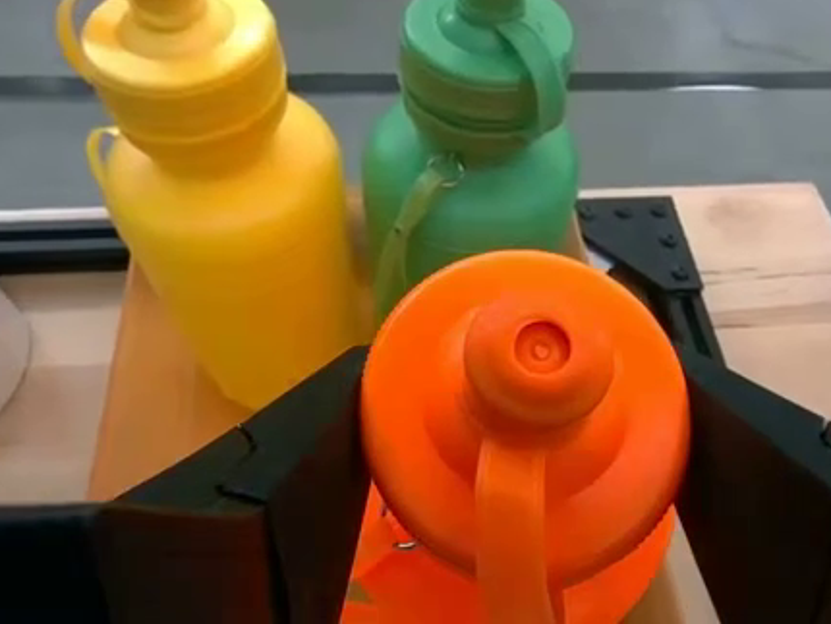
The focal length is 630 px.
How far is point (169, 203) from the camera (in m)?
0.179
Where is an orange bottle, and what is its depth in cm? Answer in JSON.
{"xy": [528, 398], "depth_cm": 7.2}
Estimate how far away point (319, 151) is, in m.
0.193
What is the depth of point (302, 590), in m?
0.068
